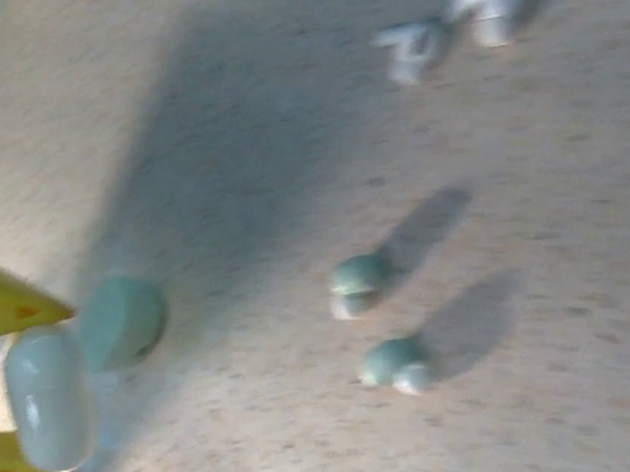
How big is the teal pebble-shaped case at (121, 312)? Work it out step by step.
Actual size ≈ 5.0 cm
Edges: (118, 278), (127, 367)
Apparent size = √((127 − 118)² + (367 − 278)²) = 89 px
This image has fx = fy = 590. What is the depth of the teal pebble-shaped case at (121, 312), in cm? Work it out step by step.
Distance = focal length × actual size ÷ apparent size = 590 × 5.0 ÷ 89 = 33.1 cm
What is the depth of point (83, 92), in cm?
40.6
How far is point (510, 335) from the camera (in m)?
0.196
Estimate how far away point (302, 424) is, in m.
0.253
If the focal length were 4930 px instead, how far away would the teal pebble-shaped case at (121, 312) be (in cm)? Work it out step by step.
Distance = focal length × actual size ÷ apparent size = 4930 × 5.0 ÷ 89 = 277.0 cm
